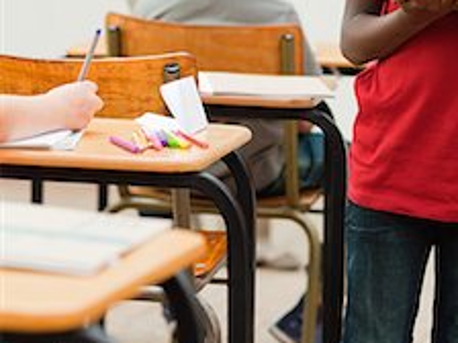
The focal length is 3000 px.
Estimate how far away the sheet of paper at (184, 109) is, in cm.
471.0
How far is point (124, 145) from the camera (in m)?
4.42
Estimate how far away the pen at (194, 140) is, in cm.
450.5
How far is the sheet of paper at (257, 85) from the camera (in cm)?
545.7
